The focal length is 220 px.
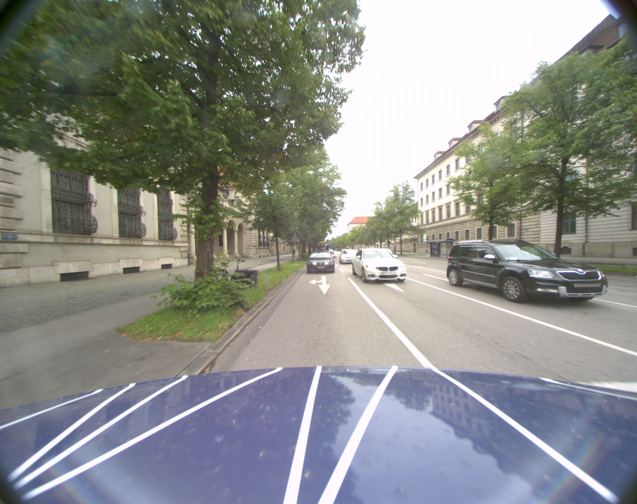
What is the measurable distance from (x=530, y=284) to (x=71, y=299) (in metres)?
13.8

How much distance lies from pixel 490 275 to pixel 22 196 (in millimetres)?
16877

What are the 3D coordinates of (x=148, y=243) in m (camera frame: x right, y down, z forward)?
(-11.32, -0.75, 14.76)

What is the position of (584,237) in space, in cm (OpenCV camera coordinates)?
(2565, -168, 2167)

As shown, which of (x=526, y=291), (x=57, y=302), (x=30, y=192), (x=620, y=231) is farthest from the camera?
(x=620, y=231)

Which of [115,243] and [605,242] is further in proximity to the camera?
[605,242]

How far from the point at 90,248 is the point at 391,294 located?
571 inches

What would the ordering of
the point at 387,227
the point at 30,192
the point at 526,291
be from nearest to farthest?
the point at 526,291, the point at 30,192, the point at 387,227

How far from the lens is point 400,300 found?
23.2ft

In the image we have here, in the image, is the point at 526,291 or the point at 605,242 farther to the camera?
the point at 605,242

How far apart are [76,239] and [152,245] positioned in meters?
4.69

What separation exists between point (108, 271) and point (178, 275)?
10.6ft

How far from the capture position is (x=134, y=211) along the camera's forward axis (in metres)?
13.8

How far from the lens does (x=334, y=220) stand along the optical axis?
2722cm

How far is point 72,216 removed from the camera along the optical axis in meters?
10.2

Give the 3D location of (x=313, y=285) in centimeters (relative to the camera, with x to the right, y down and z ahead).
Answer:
(-26, 139, 995)

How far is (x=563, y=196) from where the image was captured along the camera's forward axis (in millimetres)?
15193

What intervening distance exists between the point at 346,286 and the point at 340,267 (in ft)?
31.8

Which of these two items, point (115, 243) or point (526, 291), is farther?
point (115, 243)

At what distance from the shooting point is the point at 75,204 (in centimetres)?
1054

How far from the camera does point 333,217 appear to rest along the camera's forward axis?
2925 centimetres

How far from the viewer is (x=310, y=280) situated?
38.0 ft

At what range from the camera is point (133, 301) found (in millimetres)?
7074
